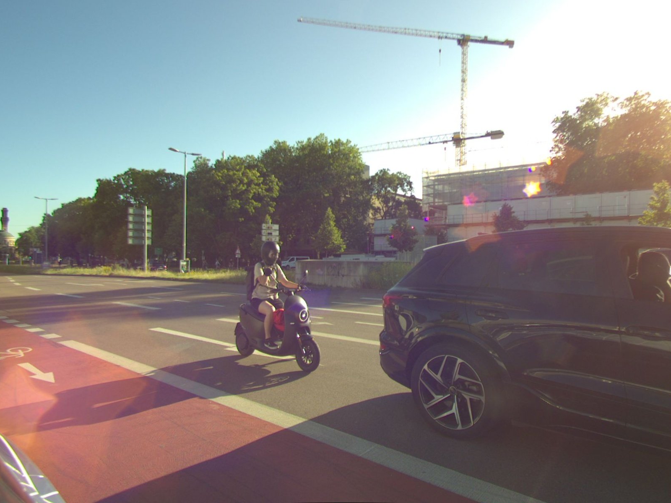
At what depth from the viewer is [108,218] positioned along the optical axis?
8089cm

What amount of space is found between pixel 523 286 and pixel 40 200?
58.6 m

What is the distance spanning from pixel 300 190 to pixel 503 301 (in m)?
77.9

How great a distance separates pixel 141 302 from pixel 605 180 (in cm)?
5102

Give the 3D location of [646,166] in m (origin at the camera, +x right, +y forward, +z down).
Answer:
(36.06, 47.53, -9.57)

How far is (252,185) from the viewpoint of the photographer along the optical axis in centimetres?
6410

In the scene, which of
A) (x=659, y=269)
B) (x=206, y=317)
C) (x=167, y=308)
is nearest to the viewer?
(x=659, y=269)

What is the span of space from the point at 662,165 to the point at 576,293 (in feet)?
202

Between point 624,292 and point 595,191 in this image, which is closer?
point 624,292

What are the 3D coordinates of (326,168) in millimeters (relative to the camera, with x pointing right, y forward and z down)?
(-1788, 78516, -15126)

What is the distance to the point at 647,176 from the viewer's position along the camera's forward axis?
170 feet

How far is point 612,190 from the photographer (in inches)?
1883

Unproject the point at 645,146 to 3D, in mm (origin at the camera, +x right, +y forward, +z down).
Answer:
(36924, 48732, -12191)

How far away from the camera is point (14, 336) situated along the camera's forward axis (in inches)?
323

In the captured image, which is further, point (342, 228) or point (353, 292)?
point (342, 228)

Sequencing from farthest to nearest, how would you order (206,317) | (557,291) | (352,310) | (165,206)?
(165,206) > (352,310) > (206,317) > (557,291)

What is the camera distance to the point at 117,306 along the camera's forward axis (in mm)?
13122

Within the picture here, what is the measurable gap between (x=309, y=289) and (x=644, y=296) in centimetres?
393

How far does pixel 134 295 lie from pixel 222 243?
1729 inches

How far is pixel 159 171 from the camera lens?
77414mm

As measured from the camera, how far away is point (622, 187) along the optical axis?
153 ft

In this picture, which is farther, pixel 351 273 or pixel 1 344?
pixel 351 273

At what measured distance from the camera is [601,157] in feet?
160
